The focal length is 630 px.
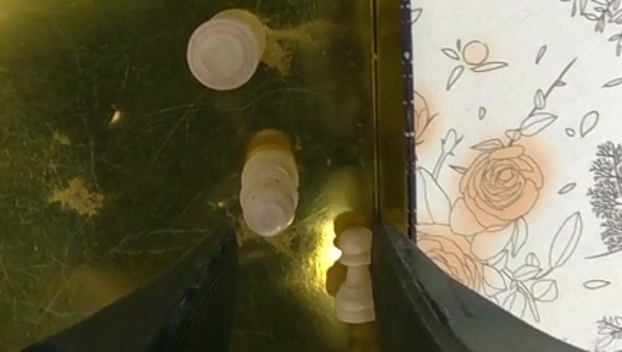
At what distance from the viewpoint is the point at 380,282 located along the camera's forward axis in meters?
0.135

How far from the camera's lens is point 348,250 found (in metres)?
0.190

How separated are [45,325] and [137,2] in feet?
0.352

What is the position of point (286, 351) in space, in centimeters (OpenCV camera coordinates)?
(-0.8, 5.8, 20.9)

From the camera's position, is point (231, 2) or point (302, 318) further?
point (302, 318)

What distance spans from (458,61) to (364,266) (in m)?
0.069

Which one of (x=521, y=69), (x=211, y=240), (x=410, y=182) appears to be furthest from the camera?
(x=521, y=69)

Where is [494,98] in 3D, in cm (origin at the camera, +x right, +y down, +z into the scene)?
(5.7, -2.4, 19.4)

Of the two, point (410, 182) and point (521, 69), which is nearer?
point (410, 182)

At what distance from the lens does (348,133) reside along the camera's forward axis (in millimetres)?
187

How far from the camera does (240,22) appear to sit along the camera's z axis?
0.139 meters

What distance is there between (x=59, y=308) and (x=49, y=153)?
5.1 cm

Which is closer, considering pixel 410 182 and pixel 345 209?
pixel 410 182

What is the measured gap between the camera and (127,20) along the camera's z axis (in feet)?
0.576

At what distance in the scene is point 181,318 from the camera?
89 millimetres

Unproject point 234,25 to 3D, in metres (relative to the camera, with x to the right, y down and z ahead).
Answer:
(-0.017, -0.033, 0.136)

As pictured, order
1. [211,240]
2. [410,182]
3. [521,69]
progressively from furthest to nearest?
[521,69] > [410,182] > [211,240]

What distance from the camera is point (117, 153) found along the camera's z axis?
18.7 centimetres

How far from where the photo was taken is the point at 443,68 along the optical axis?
0.190 metres

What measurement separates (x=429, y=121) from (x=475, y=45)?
2.7 cm

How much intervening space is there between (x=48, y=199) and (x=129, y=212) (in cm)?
2.5

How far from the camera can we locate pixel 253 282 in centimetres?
20.1

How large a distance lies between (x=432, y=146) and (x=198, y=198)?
0.075 meters
